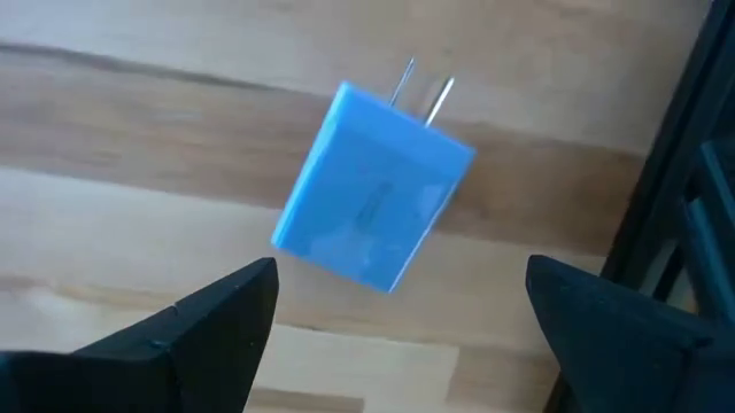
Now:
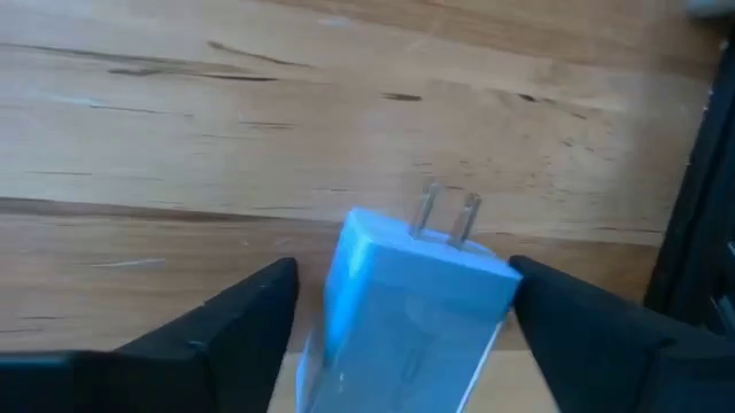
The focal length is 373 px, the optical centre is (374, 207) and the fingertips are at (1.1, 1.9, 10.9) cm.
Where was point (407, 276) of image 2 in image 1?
[374, 124]
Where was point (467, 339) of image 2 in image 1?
[422, 196]
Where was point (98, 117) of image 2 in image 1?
out of view
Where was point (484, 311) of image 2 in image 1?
[439, 175]
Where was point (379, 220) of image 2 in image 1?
[363, 90]
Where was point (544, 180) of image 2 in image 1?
[531, 75]
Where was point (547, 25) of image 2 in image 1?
out of view
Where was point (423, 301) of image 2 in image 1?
[387, 154]
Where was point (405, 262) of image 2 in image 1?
[373, 111]
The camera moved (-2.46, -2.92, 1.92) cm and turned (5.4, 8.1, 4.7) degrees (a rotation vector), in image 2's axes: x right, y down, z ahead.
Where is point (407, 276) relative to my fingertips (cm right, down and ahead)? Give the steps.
In image 1: (374, 124)
Lens distortion: small
Without the rotation = (374, 124) rotated by (-5.4, -8.1, -4.7) degrees = (316, 162)
Parallax in y = 162 − 276 = -114 px
Pixels from centre = 162 − 207 = -45 px
Depth = (focal length × move down − pixels from centre × move ahead) / parallax = (373 × (-2.92) − (-45) × 1.92) / (-114) = (-1089.16 − (-86.4)) / (-114) = -1002.76 / (-114) = 8.8 cm
Right of the camera = (x − centre x) × depth / focal length = (407 − 374) × 8.8 / 373 = 0.8 cm
Down from the camera = (y − centre y) × depth / focal length = (276 − 207) × 8.8 / 373 = 1.6 cm
From the fingertips = (right, down, depth) − fingertips = (0.8, 1.6, 8.8) − (1.1, 1.9, 10.9) = (-0.3, -0.3, -2.1) cm
Between the fingers? yes
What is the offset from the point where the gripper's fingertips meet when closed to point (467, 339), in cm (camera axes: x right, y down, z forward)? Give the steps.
In image 1: (422, 196)
Lens distortion: small
Without the rotation = (422, 196) rotated by (-5.4, -8.1, -4.7) degrees = (369, 229)
Parallax in y = 229 − 339 = -110 px
Pixels from centre = 229 − 207 = 22 px
Depth = (focal length × move down − pixels from centre × move ahead) / parallax = (373 × (-2.92) − 22 × 1.92) / (-110) = (-1089.16 − 42.24) / (-110) = -1131.4 / (-110) = 10.3 cm
Right of the camera = (x − centre x) × depth / focal length = (467 − 374) × 10.3 / 373 = 2.6 cm
Down from the camera = (y − centre y) × depth / focal length = (339 − 207) × 10.3 / 373 = 3.6 cm
From the fingertips = (right, down, depth) − fingertips = (2.6, 3.6, 10.3) − (1.1, 1.9, 10.9) = (1.5, 1.7, -0.6) cm
Between the fingers? maybe
